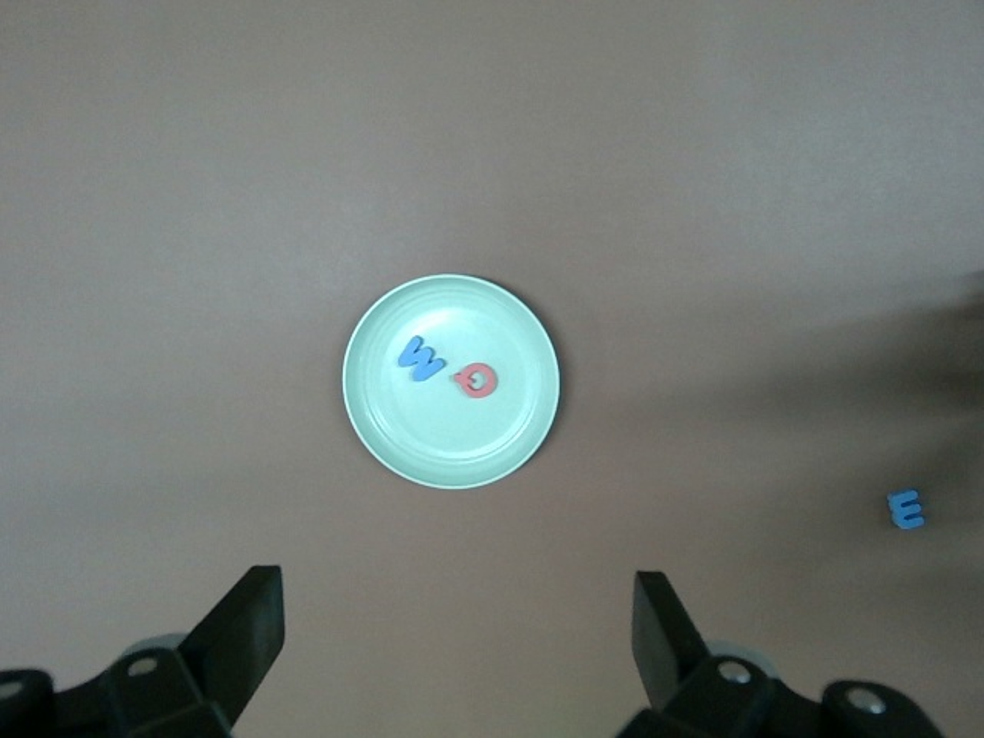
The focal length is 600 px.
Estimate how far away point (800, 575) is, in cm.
58.9
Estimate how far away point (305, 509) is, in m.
0.606
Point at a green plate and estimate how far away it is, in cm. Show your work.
Pixel: (449, 372)
Edge pixels: (343, 382), (558, 382)
Apparent size = 558 - 343 = 215 px
Physical size ≈ 20.0 cm
Distance = focal length * physical size / apparent size = 600 * 20.0 / 215 = 55.8 cm
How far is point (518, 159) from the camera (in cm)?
53.6
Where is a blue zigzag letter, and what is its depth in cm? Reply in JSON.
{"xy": [418, 357], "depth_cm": 56.2}
